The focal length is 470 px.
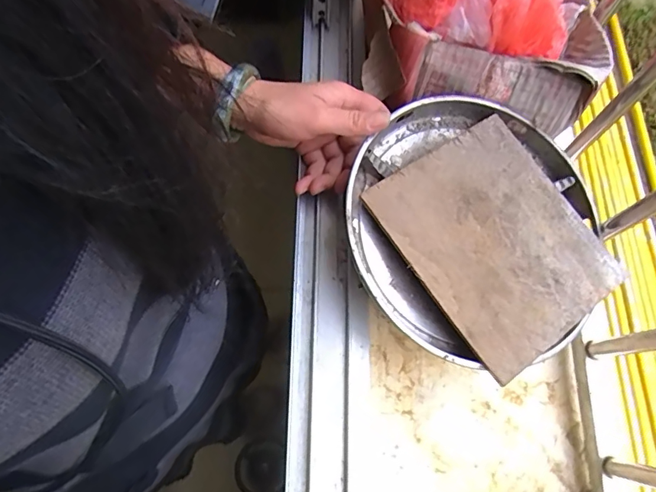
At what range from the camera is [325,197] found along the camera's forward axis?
0.455m

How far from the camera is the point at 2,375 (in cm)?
19.5

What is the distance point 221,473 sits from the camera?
1.290m

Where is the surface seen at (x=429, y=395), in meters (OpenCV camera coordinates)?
(0.095, 0.140, 0.439)

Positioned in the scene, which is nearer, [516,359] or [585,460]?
[516,359]

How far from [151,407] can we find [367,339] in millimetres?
199

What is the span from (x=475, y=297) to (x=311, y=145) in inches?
7.48

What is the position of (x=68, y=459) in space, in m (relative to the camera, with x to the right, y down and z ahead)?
(-0.168, 0.138, 0.306)

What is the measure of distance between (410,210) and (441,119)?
115mm

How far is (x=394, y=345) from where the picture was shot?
44.8 centimetres

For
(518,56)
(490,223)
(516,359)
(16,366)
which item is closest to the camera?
(16,366)

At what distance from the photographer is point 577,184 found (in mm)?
435

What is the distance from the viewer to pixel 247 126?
0.394m

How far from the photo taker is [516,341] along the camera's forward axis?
36.3cm

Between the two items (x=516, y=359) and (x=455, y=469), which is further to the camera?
(x=455, y=469)

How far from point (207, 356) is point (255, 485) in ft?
3.199

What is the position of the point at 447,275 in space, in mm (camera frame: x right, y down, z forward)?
(94, 23, 370)

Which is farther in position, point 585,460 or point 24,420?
point 585,460

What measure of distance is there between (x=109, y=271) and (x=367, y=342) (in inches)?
9.99

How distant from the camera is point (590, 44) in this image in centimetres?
45.0

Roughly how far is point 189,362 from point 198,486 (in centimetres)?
101.7

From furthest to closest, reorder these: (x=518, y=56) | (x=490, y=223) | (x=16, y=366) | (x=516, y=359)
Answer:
(x=518, y=56) → (x=490, y=223) → (x=516, y=359) → (x=16, y=366)

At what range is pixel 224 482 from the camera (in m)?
1.280
